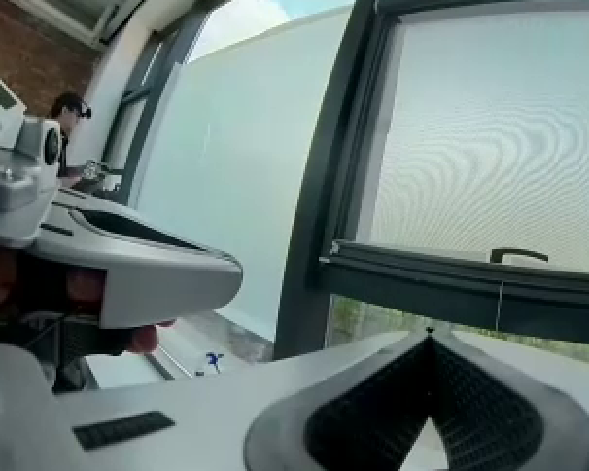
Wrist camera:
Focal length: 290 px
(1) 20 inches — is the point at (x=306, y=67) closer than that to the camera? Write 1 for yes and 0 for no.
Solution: 0
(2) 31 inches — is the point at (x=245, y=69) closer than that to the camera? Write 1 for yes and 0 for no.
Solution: 0
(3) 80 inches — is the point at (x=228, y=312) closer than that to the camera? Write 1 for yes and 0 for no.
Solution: 1
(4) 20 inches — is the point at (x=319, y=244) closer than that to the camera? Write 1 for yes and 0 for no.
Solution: 0
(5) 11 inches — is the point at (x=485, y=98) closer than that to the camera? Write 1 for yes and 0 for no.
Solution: 0
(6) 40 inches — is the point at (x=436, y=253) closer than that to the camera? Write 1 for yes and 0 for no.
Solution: 1
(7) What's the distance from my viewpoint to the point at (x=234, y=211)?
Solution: 46.1 inches
